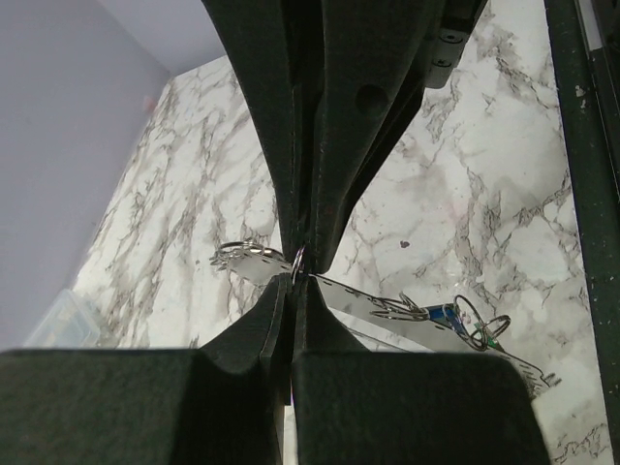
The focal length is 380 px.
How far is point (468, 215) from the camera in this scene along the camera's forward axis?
0.346 m

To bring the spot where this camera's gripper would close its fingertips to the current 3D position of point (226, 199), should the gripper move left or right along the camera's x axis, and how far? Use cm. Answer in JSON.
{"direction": "left", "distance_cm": 11.5}

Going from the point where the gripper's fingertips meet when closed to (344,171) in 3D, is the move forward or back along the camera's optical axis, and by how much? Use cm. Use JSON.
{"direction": "back", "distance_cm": 4.0}

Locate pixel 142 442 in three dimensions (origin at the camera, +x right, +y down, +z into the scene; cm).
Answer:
(-1.3, 1.6, 2.9)

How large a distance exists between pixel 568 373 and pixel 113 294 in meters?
0.559

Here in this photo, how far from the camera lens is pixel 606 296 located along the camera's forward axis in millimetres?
267

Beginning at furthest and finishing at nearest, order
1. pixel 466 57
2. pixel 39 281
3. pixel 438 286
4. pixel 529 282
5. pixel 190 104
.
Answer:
pixel 190 104 > pixel 39 281 > pixel 466 57 > pixel 438 286 > pixel 529 282

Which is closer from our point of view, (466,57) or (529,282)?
(529,282)

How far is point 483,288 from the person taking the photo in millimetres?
309

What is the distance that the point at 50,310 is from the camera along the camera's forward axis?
538mm

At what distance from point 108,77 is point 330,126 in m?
0.804

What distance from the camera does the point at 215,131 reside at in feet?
2.076

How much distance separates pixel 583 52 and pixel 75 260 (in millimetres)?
769

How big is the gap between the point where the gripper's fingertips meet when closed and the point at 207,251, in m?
0.375

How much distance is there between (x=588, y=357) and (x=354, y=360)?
0.297 metres

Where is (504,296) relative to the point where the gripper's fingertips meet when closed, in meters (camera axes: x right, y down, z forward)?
(0.158, 0.029, 0.150)

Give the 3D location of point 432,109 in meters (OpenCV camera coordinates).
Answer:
(0.134, -0.143, 0.425)

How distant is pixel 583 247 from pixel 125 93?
32.04 inches

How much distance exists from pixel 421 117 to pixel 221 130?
1.121ft

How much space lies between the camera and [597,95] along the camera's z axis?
341 millimetres

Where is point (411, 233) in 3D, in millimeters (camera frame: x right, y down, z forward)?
(94, -3, 365)

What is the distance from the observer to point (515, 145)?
35.5 cm

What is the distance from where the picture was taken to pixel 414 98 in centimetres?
12.9

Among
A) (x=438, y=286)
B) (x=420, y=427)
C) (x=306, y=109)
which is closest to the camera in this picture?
(x=420, y=427)

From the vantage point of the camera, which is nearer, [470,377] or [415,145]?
[470,377]

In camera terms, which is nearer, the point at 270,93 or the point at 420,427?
the point at 420,427

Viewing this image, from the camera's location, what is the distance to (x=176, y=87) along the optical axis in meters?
0.798
